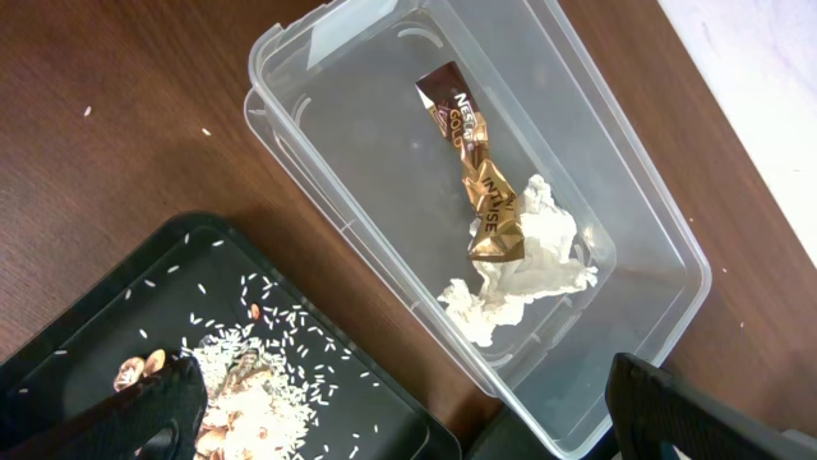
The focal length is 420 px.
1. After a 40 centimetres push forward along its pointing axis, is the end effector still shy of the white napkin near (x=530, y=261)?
No
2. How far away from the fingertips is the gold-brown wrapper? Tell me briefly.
About 24.6 centimetres straight-line.
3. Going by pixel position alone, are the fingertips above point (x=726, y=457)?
Yes.
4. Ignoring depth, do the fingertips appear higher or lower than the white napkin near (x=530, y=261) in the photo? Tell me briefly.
In the photo, the fingertips appear lower than the white napkin near (x=530, y=261).
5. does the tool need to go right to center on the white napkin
Yes
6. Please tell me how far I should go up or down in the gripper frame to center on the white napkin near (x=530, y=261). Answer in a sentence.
Go 10.1 centimetres down.
